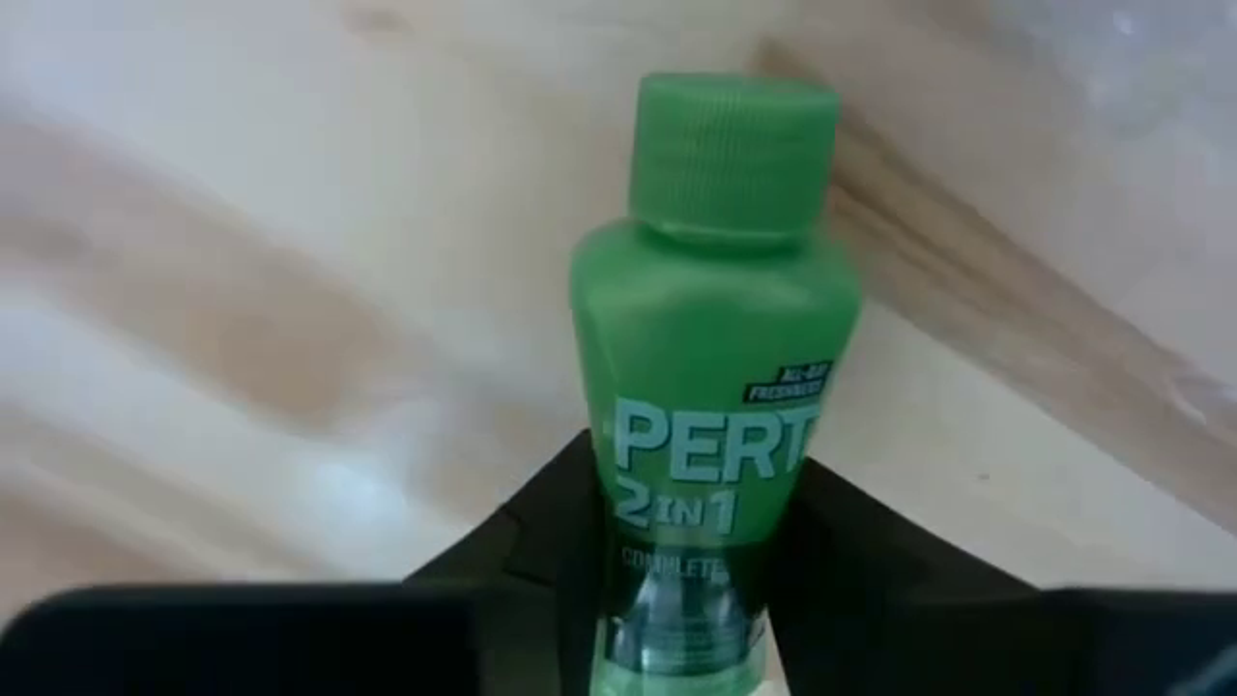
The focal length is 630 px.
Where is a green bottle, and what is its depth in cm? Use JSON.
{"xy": [716, 289], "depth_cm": 6.8}
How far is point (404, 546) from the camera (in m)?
0.144
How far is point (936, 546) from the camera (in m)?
0.066
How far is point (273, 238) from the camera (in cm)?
11.1
